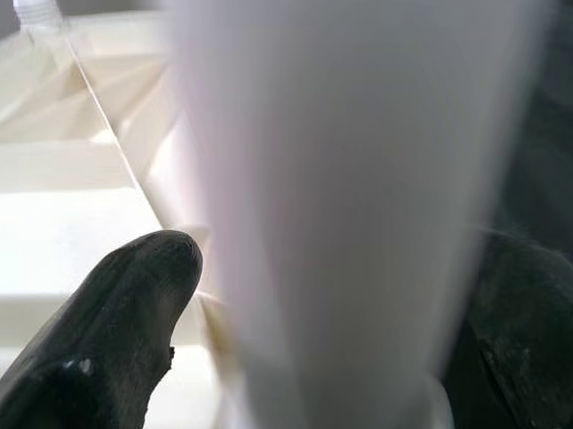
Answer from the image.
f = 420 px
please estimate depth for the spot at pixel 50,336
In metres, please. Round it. 0.06
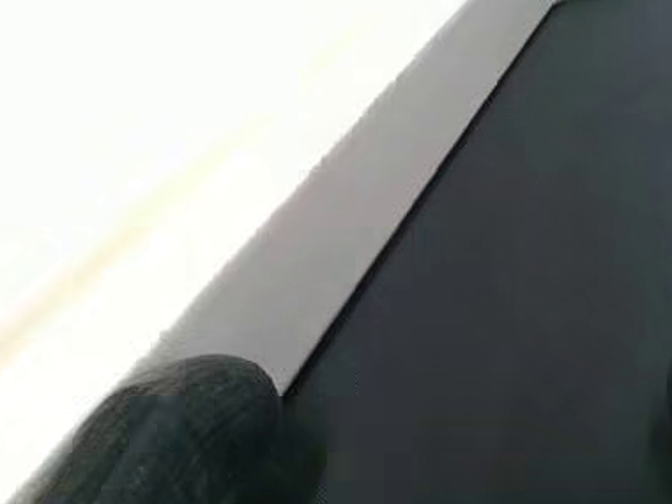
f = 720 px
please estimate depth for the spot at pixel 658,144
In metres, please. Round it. 0.17
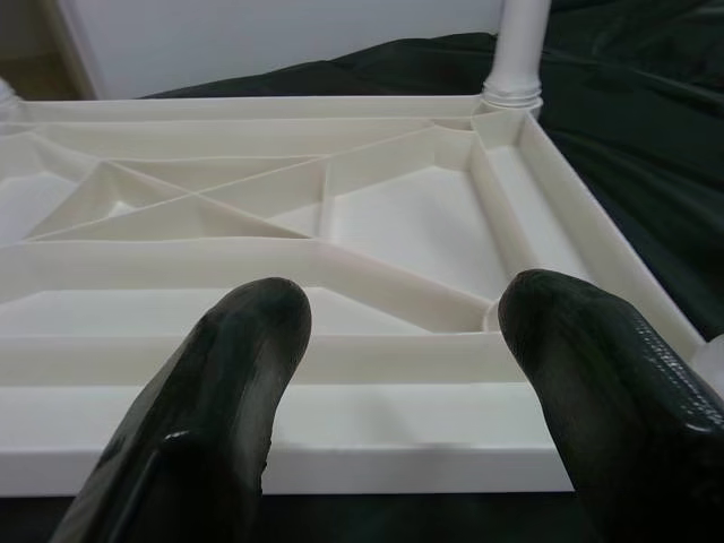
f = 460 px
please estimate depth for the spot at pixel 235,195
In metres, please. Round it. 0.28
